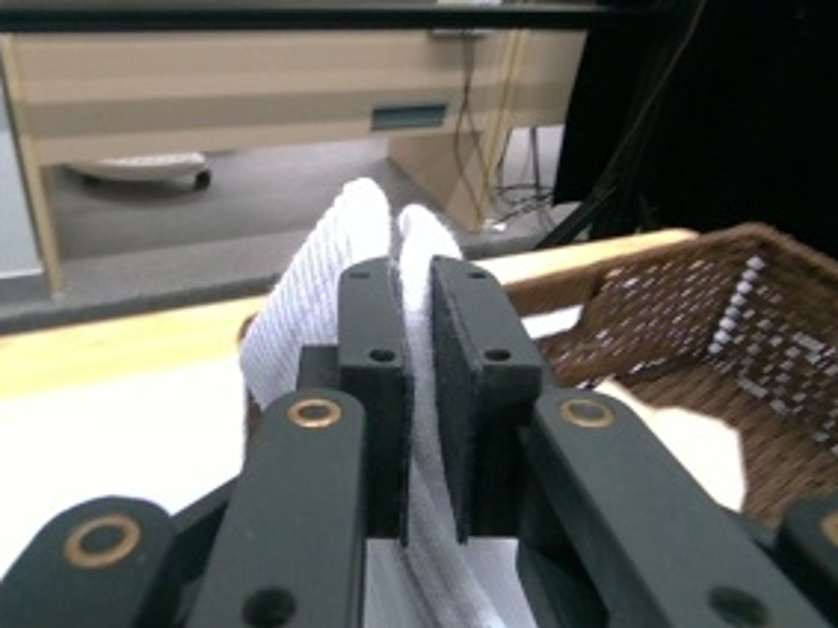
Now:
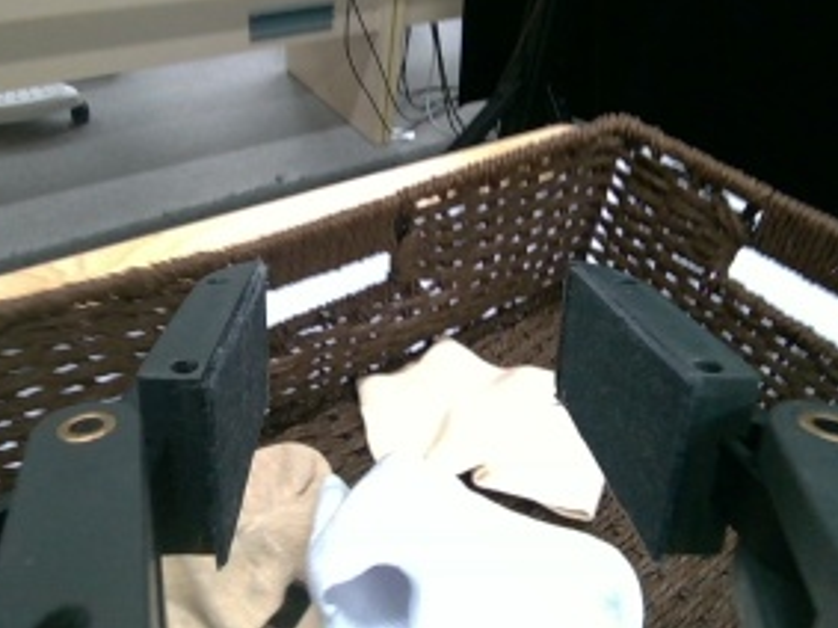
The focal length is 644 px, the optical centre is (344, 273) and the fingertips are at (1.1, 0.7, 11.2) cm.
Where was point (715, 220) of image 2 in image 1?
[834, 309]
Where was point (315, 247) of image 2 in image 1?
[541, 294]
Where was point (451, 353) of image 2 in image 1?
[612, 393]
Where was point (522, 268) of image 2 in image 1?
[667, 335]
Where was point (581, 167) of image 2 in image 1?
[723, 260]
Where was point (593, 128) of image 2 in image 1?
[736, 232]
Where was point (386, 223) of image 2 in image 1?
[586, 284]
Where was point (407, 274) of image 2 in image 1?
[590, 325]
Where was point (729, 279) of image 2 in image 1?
out of view
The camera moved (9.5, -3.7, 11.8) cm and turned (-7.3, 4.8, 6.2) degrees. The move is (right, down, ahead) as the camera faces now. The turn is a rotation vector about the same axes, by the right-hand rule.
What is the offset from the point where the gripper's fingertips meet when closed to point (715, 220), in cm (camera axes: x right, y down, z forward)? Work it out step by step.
Same point in image 1: (834, 309)
Lens distortion: small
With the camera's turn undone = (834, 309) rotated by (7.3, -4.8, -6.2) degrees = (753, 180)
Parallax in y = 180 - 220 = -40 px
Pixels from centre = 180 - 273 = -93 px
Depth = (focal length × move down - pixels from centre × move ahead) / parallax = (644 × (-3.7) - (-93) × 11.8) / (-40) = (-2382.8 - (-1097.4)) / (-40) = -1285.4 / (-40) = 32.1 cm
Right of the camera ≈ 18.7 cm
Down from the camera ≈ -2.7 cm
From the fingertips = (right, down, depth) - fingertips = (18.7, -2.7, 32.1) - (1.1, 0.7, 11.2) = (17.6, -3.4, 20.9) cm
Between the fingers? no
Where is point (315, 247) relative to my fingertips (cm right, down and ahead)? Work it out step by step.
Same point in image 1: (541, 294)
Lens distortion: small
With the camera's turn undone = (541, 294) rotated by (7.3, -4.8, -6.2) degrees = (481, 194)
Parallax in x = 481 - 315 = 166 px
Pixels from centre = 481 - 344 = 137 px
Depth = (focal length × move right - pixels from centre × move ahead) / parallax = (644 × 9.5 - 137 × 11.8) / 166 = (6118 - 1616.6) / 166 = 4501.4 / 166 = 27.1 cm
Right of the camera = (x - centre x) × depth / focal length = (315 - 344) × 27.1 / 644 = -1.2 cm
Down from the camera = (y - centre y) × depth / focal length = (247 - 273) × 27.1 / 644 = -1.1 cm
From the fingertips = (right, down, depth) - fingertips = (-1.2, -1.1, 27.1) - (1.1, 0.7, 11.2) = (-2.3, -1.8, 15.9) cm
Between the fingers? no
